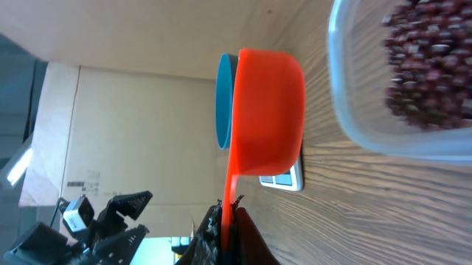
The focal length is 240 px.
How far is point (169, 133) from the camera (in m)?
1.154
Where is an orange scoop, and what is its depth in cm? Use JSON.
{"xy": [269, 82], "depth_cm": 9.9}
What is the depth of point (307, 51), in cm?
34.5
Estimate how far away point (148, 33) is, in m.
0.758
